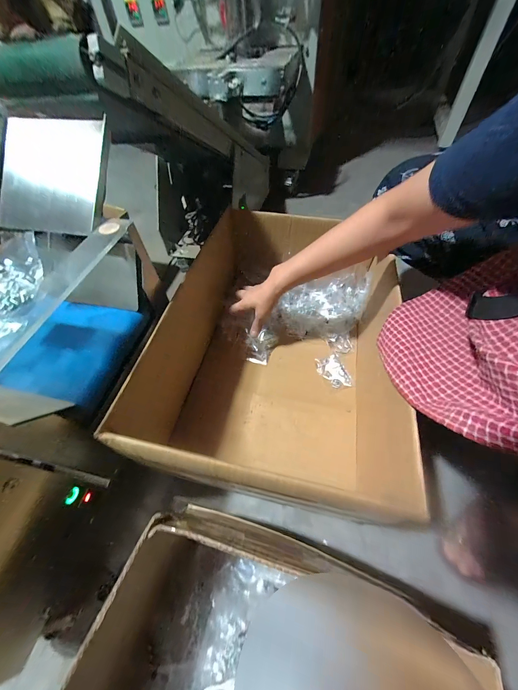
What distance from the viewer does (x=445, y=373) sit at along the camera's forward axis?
13.16 inches

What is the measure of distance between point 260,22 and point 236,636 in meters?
1.435

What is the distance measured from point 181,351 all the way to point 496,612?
66.4 centimetres

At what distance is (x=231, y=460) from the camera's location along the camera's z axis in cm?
47.6

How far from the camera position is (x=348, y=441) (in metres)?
0.508

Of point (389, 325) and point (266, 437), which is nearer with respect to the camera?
point (389, 325)

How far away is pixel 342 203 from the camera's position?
114.5cm

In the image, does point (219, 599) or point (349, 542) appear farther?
point (349, 542)

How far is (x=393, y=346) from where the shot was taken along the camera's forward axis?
1.260 ft

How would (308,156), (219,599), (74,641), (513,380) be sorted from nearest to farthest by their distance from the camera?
1. (513,380)
2. (219,599)
3. (74,641)
4. (308,156)

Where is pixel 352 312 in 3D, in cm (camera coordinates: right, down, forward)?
(24.0, -8.5, 66.4)

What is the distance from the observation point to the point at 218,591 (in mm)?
339

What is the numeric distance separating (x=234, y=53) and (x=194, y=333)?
85.5 centimetres

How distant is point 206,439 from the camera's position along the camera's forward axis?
0.489 metres

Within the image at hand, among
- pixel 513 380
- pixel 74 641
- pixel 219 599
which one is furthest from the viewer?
pixel 74 641

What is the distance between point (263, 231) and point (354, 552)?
674mm

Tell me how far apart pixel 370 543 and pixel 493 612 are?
168 millimetres

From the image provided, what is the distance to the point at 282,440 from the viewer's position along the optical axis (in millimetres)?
517

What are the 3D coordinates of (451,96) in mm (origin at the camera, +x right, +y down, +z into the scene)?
(723, -935, 970)

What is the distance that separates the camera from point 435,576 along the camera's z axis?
0.395 metres

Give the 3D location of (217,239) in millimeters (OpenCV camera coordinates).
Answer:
(-111, -280, 683)

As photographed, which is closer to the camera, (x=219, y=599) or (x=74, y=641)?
(x=219, y=599)

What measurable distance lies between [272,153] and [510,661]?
1408mm
